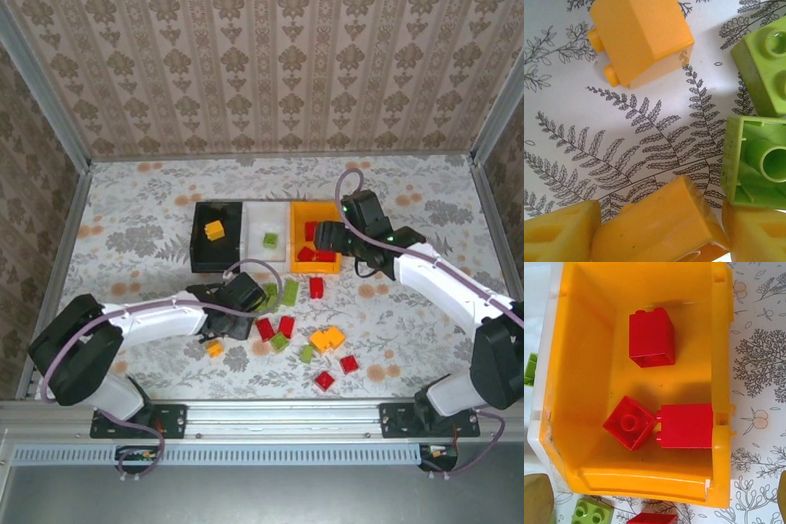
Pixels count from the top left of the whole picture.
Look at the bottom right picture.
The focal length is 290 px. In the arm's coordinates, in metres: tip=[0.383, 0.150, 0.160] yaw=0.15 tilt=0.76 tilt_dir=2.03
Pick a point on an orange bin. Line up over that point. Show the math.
Orange bin: pixel (722, 347)
Spot straight below the gripper: (707, 471)
Gap right in the image ≈ 0.018 m
Gap up in the image ≈ 0.071 m
Image right, in the arm's axes = (cos(yaw), sin(yaw)) = (cos(0.15), sin(0.15)) = (0.989, 0.149)
Image up, in the arm's axes = (-sin(yaw), cos(yaw)) = (-0.149, 0.989)
Move = gap right · image right + gap up · image up = 0.018 · (0.989, 0.149) + 0.071 · (-0.149, 0.989) = (0.007, 0.073) m
New position = tip + move = (0.383, 0.150) + (0.007, 0.073) = (0.390, 0.223) m
Length of the move = √(0.007² + 0.073²) = 0.073 m
Lined up to begin with (within 0.02 m)? 0.073 ≥ 0.02, so no
